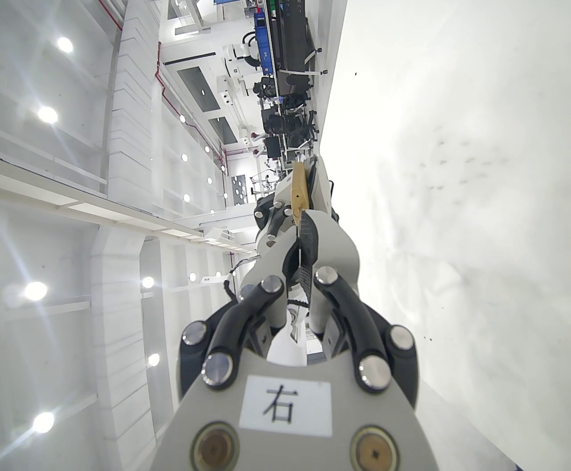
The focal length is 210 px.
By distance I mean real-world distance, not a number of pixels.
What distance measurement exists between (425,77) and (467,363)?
288 mm

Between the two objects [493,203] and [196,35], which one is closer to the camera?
[493,203]

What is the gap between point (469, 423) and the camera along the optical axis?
0.219 meters

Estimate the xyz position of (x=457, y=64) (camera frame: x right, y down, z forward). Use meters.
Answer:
(0.126, -0.120, 0.150)

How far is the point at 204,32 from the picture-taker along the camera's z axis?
192.33 inches

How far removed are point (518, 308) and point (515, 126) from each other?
0.416 ft

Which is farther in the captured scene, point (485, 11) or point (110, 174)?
point (110, 174)

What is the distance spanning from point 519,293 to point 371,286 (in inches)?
14.14

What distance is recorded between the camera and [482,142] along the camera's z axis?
14.7 cm

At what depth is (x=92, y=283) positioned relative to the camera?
2658 mm

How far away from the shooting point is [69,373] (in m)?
2.108

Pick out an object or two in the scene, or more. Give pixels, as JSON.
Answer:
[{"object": "key", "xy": [298, 234]}, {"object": "lock", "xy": [298, 188]}]

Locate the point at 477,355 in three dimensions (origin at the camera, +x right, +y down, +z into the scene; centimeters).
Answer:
(18.4, 12.9, 19.4)

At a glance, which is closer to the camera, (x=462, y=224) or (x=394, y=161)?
(x=462, y=224)

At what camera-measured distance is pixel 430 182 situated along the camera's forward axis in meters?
0.213

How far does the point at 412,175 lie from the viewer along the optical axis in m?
0.241

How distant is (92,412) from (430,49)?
4.044 metres

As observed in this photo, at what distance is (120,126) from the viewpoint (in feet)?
11.112
